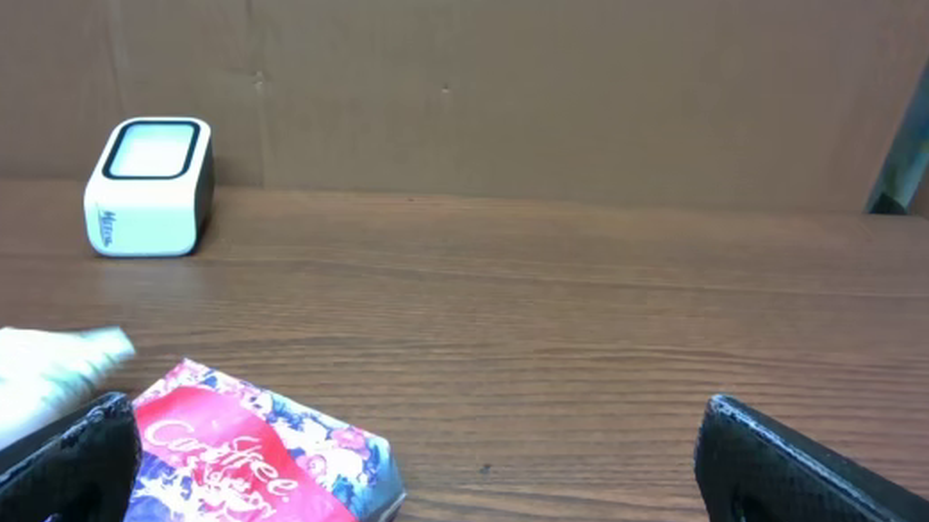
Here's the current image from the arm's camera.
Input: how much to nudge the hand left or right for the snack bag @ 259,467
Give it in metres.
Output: left 0.062 metres
